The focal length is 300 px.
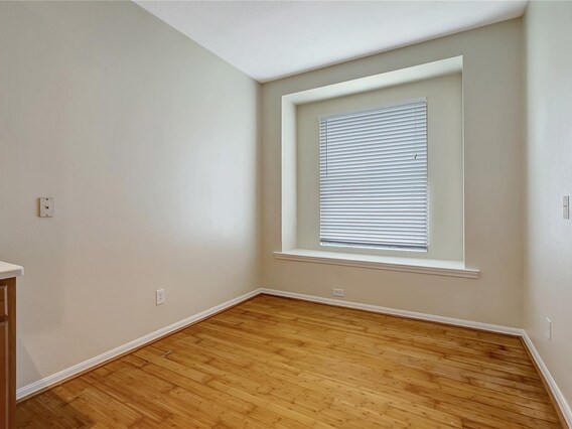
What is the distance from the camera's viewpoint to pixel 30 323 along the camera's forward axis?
177 cm

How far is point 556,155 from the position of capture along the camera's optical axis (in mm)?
1772

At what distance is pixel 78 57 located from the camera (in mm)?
2005

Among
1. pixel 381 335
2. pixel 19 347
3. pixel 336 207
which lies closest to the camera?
pixel 19 347

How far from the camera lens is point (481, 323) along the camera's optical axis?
279 centimetres

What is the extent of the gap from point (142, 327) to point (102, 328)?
345mm

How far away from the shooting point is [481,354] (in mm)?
2315

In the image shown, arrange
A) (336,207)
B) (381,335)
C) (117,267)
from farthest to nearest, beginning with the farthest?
(336,207) > (381,335) > (117,267)

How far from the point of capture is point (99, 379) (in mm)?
1969

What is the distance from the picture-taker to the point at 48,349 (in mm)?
1869

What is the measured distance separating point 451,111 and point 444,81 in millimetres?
343

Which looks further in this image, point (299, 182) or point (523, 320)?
point (299, 182)

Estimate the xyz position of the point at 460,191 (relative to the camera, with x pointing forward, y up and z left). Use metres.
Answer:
(3.18, 0.24, -1.84)

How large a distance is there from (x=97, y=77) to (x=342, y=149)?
106 inches

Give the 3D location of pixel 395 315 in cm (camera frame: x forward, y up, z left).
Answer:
(315, -106, -114)

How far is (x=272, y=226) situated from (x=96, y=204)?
2170 millimetres

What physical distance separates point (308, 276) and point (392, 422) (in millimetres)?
2128

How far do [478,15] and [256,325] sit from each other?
341cm

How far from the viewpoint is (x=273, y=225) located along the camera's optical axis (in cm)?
392

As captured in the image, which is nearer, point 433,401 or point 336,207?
point 433,401

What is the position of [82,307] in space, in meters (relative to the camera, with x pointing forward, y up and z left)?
(2.05, -0.64, 1.41)

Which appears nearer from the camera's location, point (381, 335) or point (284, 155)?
point (381, 335)

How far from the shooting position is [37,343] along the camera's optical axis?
5.95ft
